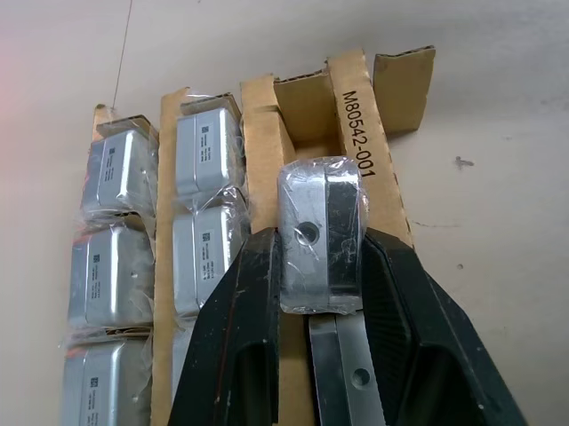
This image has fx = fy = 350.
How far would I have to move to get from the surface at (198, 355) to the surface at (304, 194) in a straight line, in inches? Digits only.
2.0
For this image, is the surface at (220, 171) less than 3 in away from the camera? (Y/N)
N
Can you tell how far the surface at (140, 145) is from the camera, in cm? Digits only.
16.3
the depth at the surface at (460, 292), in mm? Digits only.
149
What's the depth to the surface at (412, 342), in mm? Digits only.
62
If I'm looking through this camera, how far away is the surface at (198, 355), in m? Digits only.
0.061
